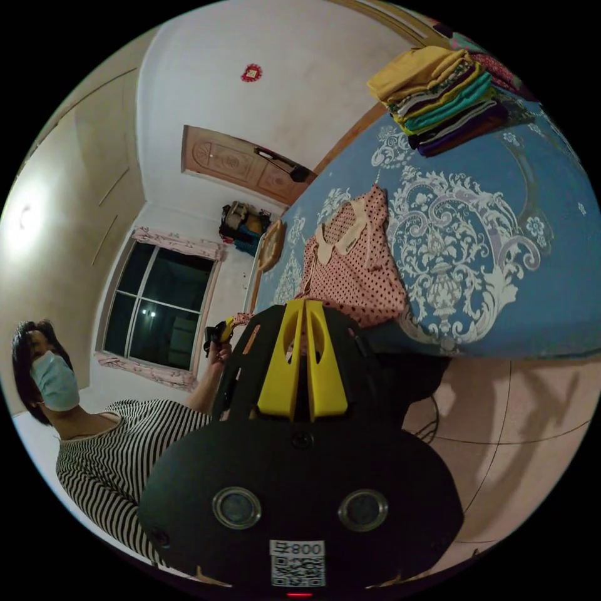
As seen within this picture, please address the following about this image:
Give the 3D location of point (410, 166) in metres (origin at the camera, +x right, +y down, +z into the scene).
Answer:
(0.449, -0.579, 0.505)

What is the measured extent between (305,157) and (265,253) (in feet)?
8.533

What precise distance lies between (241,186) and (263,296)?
3642mm

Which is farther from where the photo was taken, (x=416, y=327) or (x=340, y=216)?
(x=340, y=216)

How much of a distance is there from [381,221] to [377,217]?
3.5cm

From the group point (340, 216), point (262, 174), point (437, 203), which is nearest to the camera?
point (437, 203)

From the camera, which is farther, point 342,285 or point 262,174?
point 262,174

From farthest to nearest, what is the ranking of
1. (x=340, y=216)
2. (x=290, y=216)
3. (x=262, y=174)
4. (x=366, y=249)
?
(x=262, y=174)
(x=290, y=216)
(x=340, y=216)
(x=366, y=249)

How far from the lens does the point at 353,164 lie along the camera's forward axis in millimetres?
869

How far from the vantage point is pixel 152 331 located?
385.3 cm

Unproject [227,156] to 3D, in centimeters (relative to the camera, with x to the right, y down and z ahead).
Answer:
(-167.3, -334.8, 285.8)

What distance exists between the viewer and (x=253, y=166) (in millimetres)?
3157

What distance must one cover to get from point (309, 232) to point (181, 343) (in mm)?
4917

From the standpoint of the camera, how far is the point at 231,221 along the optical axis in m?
3.988

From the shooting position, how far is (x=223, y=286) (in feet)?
15.629

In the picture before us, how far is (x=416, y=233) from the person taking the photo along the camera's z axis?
1.571 ft

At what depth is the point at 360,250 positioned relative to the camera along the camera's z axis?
2.254ft

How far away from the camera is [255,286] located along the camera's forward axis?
6.942ft

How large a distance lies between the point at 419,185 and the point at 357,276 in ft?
1.442

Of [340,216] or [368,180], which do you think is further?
[340,216]

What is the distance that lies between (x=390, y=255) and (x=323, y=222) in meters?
0.647

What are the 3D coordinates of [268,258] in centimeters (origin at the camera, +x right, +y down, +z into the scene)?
(-34.3, -49.3, 174.1)

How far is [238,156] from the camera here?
9.454 ft
